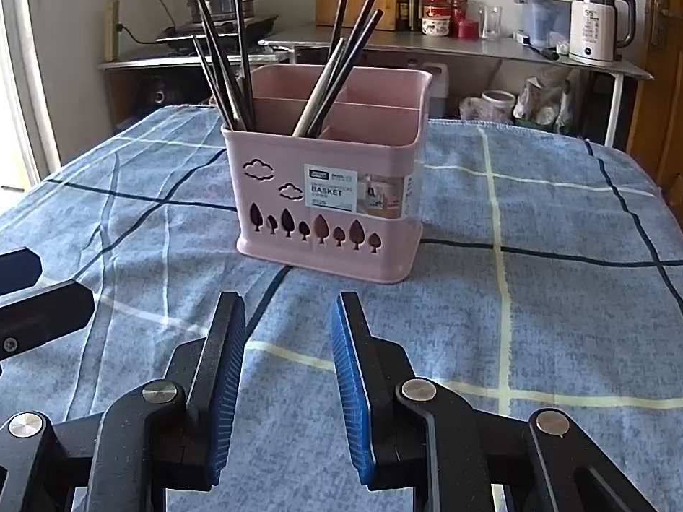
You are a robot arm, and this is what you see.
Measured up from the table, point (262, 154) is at 9 cm.
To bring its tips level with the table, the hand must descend 12 cm.
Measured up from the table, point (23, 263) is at 11 cm.
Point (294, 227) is 3 cm above the table.
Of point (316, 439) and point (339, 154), point (339, 154) is higher.
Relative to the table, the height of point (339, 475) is 0 cm.
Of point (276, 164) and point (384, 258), point (276, 164) is higher.
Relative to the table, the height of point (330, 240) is 2 cm.
